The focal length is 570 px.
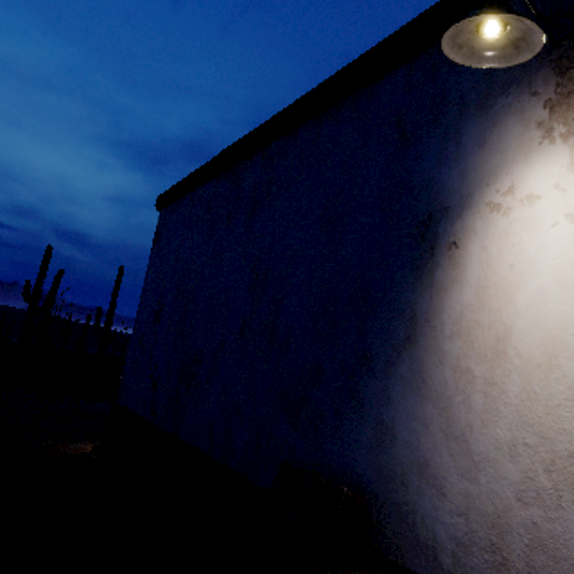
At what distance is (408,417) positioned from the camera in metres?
3.45

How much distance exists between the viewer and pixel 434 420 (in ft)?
10.7

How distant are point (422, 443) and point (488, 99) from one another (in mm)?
1973

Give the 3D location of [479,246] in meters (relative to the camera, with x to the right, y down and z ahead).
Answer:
(1.05, -0.23, 3.14)

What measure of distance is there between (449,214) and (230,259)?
3423 mm

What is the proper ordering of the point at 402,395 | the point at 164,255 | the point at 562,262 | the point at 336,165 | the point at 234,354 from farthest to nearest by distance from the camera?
the point at 164,255, the point at 234,354, the point at 336,165, the point at 402,395, the point at 562,262

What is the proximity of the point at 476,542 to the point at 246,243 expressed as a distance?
3814 mm

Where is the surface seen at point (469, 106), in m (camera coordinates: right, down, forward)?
(1.12, -1.11, 3.38)

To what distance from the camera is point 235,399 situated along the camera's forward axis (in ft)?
18.2

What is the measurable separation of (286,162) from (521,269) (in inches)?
126

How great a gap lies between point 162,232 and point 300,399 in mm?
5631

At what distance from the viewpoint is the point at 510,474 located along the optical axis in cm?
279

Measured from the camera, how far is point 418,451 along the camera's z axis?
3.33 meters

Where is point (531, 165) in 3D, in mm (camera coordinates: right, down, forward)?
(1264, -630, 2900)

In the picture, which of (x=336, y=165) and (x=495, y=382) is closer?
(x=495, y=382)

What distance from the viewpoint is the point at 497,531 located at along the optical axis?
281cm

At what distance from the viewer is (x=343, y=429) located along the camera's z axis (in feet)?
13.1

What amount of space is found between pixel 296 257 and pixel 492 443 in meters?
2.50

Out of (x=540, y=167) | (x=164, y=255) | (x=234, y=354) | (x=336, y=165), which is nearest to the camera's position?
(x=540, y=167)

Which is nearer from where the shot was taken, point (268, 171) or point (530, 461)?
point (530, 461)

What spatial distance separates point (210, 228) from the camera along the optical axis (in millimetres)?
7267

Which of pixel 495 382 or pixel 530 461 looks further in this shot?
pixel 495 382

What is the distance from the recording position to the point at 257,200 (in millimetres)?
6086
